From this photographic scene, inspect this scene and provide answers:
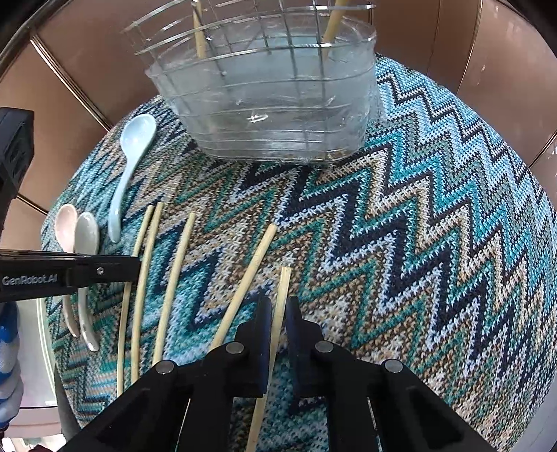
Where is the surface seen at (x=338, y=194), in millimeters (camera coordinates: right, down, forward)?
(40, -22, 149)

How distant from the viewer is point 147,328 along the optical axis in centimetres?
13.1

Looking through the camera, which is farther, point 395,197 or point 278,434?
point 395,197

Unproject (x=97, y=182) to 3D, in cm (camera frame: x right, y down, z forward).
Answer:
(-23.0, -6.1, 21.6)

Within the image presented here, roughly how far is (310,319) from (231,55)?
0.146 meters

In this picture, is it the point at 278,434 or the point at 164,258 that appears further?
the point at 164,258

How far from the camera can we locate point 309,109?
0.112m

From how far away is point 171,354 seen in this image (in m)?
0.121

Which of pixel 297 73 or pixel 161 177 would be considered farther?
pixel 161 177

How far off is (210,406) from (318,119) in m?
0.138

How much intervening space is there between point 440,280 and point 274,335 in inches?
4.29

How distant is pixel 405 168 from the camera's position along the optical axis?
0.491 feet

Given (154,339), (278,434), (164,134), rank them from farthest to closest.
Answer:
1. (164,134)
2. (154,339)
3. (278,434)

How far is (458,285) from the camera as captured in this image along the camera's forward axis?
108 millimetres

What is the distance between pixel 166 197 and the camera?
17.6cm

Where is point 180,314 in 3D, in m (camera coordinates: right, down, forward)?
(-0.065, 0.058, 0.132)

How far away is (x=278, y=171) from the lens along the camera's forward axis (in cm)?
16.5

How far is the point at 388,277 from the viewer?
0.120 meters

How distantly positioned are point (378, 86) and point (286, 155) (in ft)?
0.522

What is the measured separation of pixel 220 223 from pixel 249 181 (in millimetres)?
38

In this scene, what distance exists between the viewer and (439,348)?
95 mm

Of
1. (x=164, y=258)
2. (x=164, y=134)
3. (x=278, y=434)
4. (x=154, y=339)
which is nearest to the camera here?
(x=278, y=434)

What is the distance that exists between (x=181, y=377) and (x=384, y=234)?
0.132m
